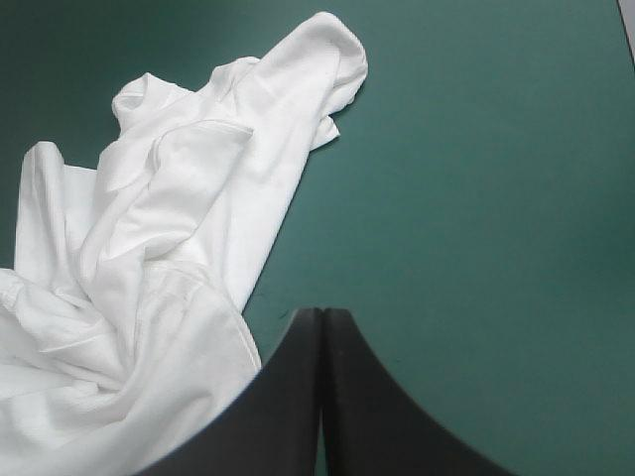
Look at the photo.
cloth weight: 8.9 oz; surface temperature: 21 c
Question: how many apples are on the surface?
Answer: there are no apples in view.

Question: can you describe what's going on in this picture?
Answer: a crumpled piece of white fabric is lying on a plain dark green surface, bunched up on the left side. a dark, pointed shape, probably part of the gripper, pokes up from the bottom edge. the right side of the surface is mostly empty.

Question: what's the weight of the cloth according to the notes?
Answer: 8.9 oz

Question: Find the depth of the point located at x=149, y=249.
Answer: That's 36.3cm.

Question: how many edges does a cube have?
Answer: 12 edges

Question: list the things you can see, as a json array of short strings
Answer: ["crumpled white fabric", "dark green surface", "dark pointed gripper part"]

